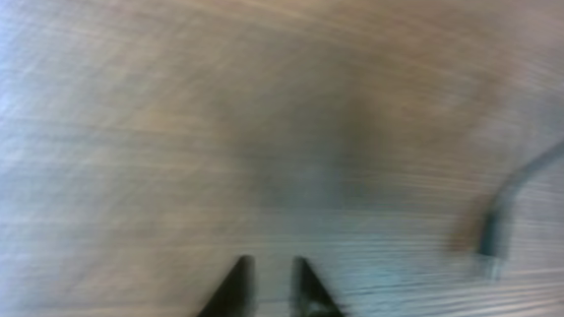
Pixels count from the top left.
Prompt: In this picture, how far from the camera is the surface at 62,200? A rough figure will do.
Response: 11 centimeters

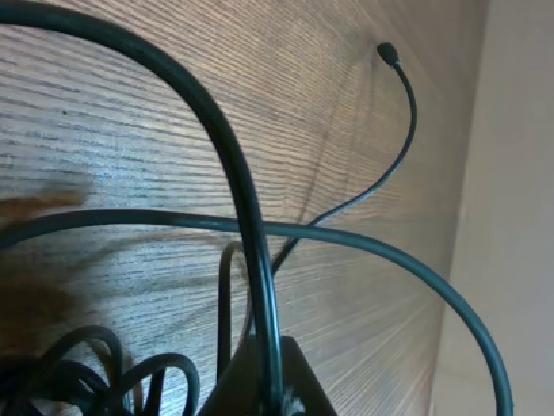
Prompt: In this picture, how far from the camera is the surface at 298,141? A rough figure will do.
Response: 22 centimeters

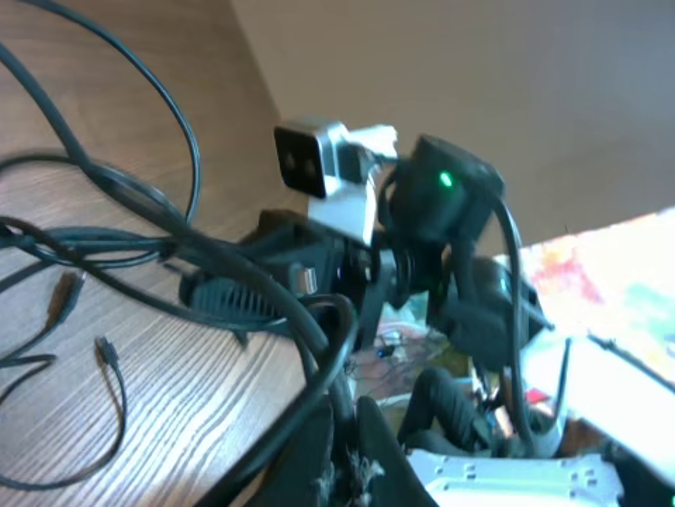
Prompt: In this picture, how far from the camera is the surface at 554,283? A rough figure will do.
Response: 249 centimeters

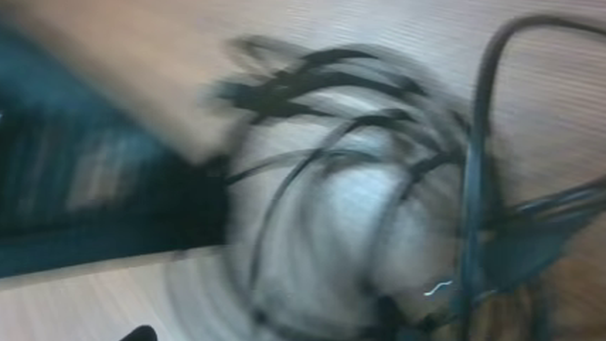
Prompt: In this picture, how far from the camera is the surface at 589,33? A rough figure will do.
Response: 18 centimeters

